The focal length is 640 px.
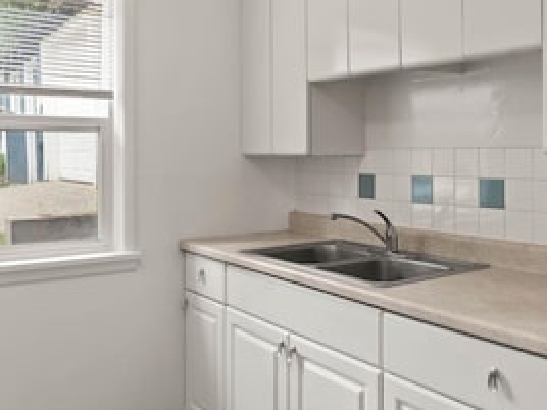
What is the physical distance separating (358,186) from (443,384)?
4.40ft

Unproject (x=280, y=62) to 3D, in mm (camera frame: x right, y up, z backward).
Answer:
(36, 651, -2845)

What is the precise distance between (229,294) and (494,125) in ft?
4.05

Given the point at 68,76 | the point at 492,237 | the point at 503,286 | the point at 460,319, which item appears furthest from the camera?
the point at 68,76

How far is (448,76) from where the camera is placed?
95.4 inches

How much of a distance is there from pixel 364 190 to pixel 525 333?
146cm

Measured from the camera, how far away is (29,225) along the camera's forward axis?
274cm

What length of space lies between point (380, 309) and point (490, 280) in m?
0.41

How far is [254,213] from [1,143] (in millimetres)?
1196

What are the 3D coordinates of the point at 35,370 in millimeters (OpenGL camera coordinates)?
(-950, -656, -2687)

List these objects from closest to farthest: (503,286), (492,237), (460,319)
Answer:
(460,319), (503,286), (492,237)

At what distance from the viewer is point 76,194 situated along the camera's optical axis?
2.84m

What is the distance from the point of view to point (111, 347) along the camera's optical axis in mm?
2852

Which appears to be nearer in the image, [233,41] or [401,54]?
[401,54]

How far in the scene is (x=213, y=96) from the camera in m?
3.06

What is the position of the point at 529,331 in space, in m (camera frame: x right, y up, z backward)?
(0.59, -0.29, -1.46)

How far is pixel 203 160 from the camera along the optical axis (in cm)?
305

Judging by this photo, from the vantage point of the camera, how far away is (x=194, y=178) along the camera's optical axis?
119 inches

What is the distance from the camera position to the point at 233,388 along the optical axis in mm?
2631

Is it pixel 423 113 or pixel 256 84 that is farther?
pixel 256 84

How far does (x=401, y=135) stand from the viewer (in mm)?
2666

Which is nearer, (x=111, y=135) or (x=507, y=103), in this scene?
(x=507, y=103)

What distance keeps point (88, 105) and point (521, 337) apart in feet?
6.82
